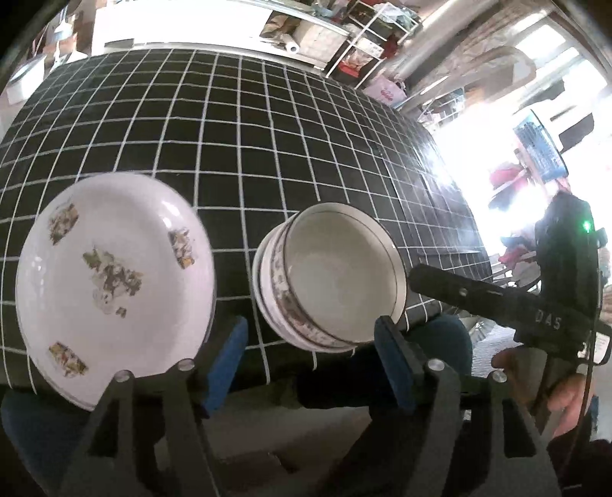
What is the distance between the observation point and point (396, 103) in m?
1.605

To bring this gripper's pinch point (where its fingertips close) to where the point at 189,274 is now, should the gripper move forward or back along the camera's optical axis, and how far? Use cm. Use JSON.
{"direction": "forward", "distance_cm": 4.3}

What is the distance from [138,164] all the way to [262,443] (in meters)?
0.709

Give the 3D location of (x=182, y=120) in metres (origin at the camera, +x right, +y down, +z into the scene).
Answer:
(-0.165, -0.177, 0.235)

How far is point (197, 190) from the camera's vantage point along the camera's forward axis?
0.715 ft

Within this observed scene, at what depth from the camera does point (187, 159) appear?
22.3 cm

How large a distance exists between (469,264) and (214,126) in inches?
23.81

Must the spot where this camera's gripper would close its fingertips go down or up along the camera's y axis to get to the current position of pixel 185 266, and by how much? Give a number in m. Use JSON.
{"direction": "up", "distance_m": 0.026}

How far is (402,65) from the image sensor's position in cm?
137.4

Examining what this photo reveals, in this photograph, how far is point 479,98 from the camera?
5.149 feet

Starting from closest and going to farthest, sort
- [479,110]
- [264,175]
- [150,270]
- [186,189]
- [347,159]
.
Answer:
[150,270], [186,189], [264,175], [347,159], [479,110]

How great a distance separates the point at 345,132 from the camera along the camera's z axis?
392 millimetres

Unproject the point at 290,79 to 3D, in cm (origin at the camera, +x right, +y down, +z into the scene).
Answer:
(-3.8, -36.7, 38.6)

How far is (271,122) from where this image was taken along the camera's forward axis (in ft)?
1.010

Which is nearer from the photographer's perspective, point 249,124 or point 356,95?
point 249,124

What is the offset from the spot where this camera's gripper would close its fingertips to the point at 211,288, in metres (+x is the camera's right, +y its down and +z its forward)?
(-0.077, -0.010, 0.042)

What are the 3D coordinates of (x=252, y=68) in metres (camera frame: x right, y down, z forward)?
(-0.112, -0.373, 0.346)

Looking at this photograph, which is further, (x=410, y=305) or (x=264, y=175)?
(x=410, y=305)

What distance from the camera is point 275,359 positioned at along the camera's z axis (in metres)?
0.200

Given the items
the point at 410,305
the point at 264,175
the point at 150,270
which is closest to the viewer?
the point at 150,270

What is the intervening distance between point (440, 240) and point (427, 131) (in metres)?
0.536

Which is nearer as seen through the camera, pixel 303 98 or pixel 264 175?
pixel 264 175

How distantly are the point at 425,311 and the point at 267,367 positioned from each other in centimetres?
25.9

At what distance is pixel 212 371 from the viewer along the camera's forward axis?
0.073 m

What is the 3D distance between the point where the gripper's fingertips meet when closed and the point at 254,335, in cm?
9.2

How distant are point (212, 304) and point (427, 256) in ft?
1.167

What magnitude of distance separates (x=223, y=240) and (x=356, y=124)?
1.251 feet
